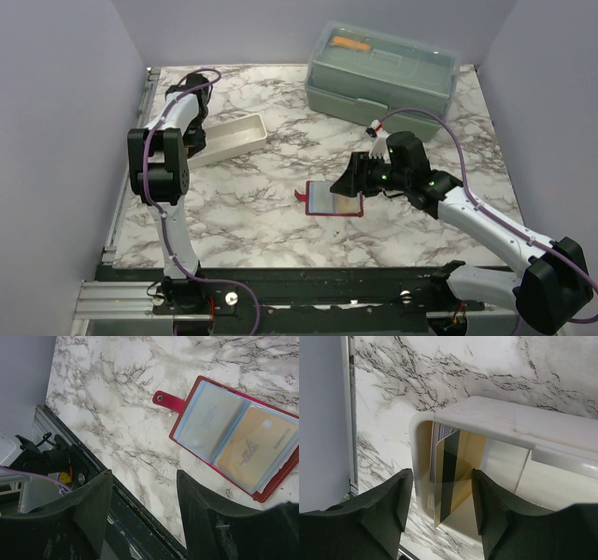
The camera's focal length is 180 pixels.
Operator: How far to the left or right of where the gripper is pointing is the long white tray at (495, 420)?
Robot: Right by 0.030 m.
